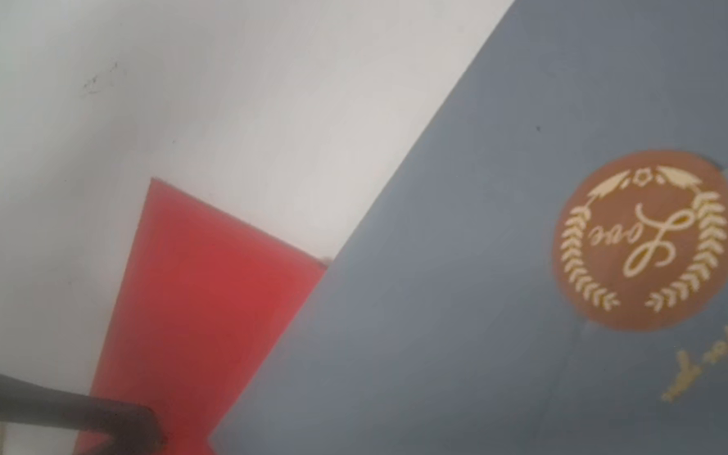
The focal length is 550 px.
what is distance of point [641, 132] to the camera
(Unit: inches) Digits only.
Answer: 4.2
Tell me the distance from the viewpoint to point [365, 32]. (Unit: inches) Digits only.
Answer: 6.1
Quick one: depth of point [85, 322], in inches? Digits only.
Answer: 8.3
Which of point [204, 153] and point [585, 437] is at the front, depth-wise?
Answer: point [585, 437]
